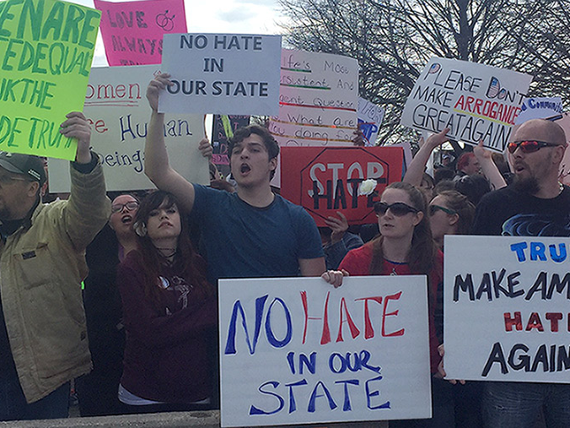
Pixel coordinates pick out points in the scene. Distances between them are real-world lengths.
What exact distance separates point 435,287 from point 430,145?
1328 millimetres

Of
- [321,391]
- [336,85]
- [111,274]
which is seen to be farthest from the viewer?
[336,85]

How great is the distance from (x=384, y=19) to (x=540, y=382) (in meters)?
16.9

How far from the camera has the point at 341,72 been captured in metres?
5.16

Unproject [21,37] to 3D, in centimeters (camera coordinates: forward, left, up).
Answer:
(326, 111, 75)

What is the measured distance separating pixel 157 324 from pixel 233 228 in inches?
20.5

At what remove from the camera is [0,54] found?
3220 millimetres

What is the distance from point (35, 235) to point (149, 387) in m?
0.83

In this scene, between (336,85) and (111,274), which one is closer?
(111,274)

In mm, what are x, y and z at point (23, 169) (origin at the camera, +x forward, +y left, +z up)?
(3367, 1141, 195)

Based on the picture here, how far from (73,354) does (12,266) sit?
476 millimetres

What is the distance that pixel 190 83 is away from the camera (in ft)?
11.7

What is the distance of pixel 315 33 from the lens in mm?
19375

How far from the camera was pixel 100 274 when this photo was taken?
386 cm

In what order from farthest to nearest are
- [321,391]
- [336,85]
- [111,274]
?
[336,85], [111,274], [321,391]

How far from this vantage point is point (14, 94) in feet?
10.5

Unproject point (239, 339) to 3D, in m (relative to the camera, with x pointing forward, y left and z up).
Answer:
(2.95, 0.18, -0.49)

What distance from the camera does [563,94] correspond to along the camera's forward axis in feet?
52.4

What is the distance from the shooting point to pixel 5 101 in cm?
317

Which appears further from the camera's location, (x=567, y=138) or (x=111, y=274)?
(x=567, y=138)

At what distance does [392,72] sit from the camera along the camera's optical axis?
1857 cm

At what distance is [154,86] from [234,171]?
21.6 inches

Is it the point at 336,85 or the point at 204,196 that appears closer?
the point at 204,196
